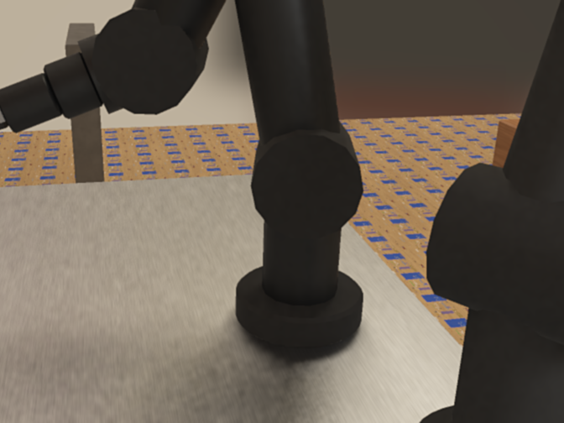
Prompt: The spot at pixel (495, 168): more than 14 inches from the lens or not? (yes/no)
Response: yes

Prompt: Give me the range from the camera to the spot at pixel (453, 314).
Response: approximately 99.8 inches

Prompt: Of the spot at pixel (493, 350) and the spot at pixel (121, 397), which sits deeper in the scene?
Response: the spot at pixel (121, 397)

